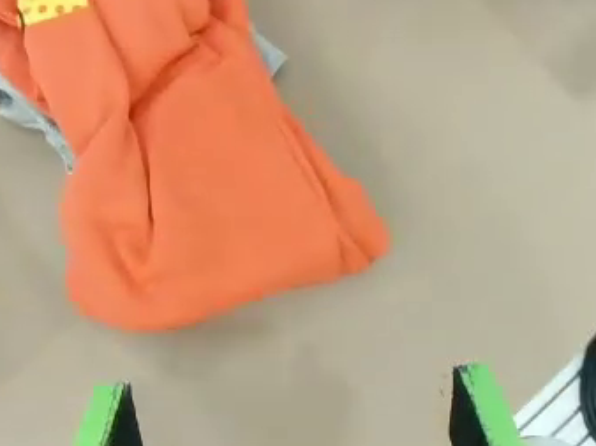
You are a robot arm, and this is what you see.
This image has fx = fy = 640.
the spot at (311,360) depth from viewpoint (cm) = 44
the spot at (83,182) depth from viewpoint (cm) = 38
the spot at (147,231) depth from viewpoint (cm) = 38
